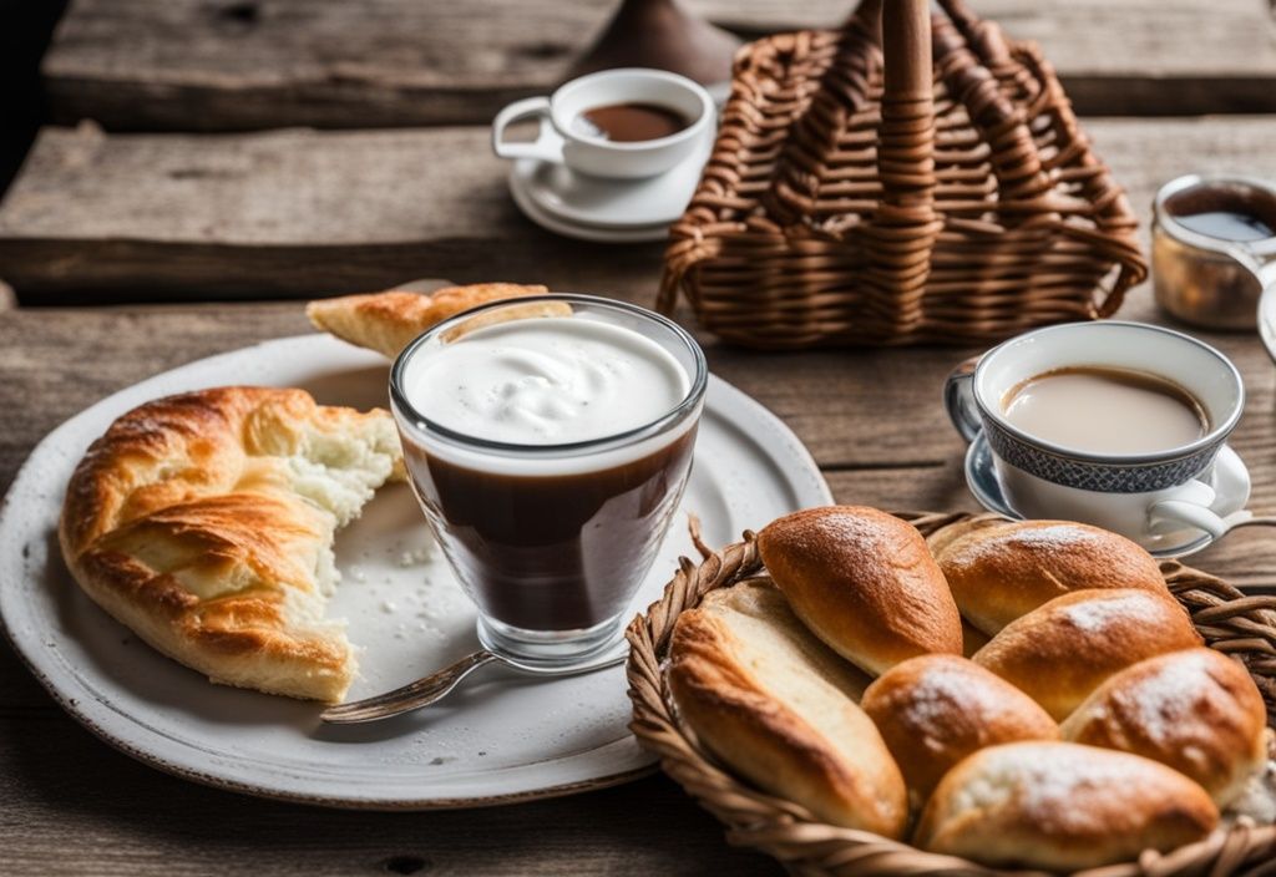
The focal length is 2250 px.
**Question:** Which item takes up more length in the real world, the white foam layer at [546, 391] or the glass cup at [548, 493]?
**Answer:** the glass cup

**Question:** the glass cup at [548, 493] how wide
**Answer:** 0.074 meters

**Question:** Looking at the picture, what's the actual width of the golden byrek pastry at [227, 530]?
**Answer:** 0.098 meters

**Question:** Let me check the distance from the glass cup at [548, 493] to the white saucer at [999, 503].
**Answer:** 0.168 meters

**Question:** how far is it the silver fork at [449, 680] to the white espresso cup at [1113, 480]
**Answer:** 0.200 meters

